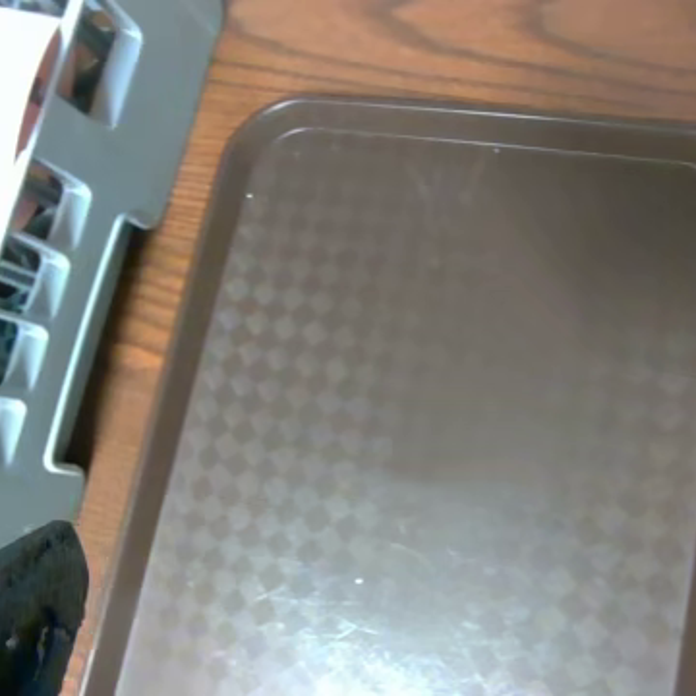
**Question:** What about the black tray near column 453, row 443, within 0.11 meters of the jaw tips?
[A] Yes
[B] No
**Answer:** [B]

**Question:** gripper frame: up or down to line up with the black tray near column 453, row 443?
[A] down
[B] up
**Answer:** [A]

